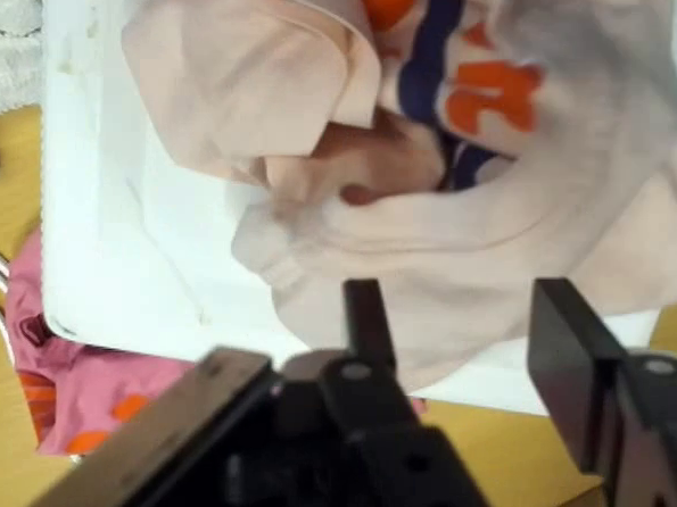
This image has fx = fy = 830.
**Tell me the distance from the camera to the upturned white box at pixel (112,227). [cm] Format: JSON**
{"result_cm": 35}

**Compute the depth of the point at (131,108) in camera coordinates. [cm] Format: JSON**
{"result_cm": 33}

**In this picture, how far from the camera is the pink cloth at pixel (95,370), in cm? Format: JSON**
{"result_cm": 48}

